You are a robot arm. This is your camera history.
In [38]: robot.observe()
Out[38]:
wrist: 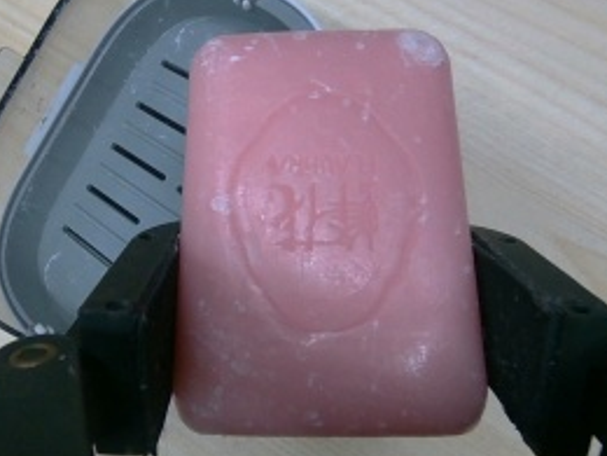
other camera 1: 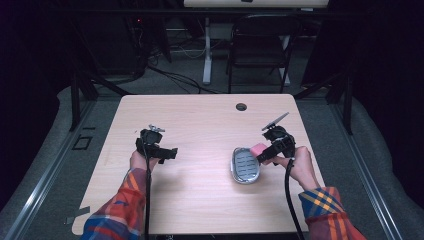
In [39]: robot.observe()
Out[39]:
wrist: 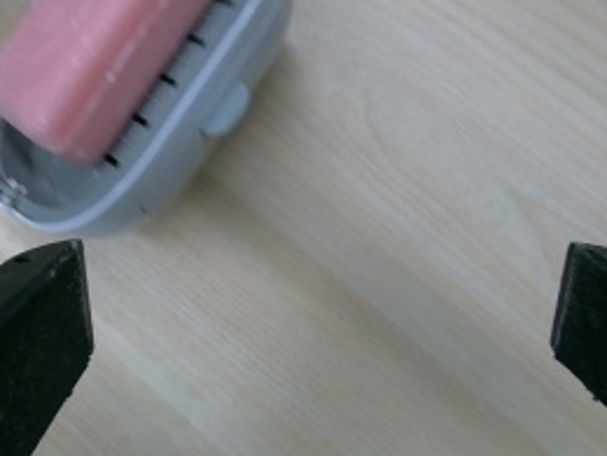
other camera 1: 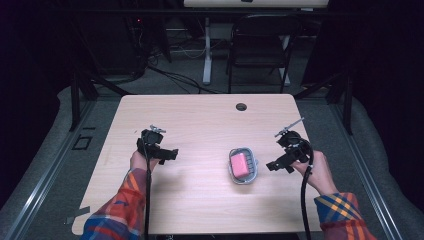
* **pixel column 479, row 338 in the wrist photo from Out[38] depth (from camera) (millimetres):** 87
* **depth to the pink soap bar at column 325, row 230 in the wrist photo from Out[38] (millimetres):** 83
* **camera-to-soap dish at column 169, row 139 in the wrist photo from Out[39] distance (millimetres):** 148
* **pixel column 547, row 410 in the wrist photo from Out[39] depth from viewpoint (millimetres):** 196
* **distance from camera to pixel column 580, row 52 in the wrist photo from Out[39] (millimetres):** 208
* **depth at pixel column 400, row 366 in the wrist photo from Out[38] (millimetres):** 80
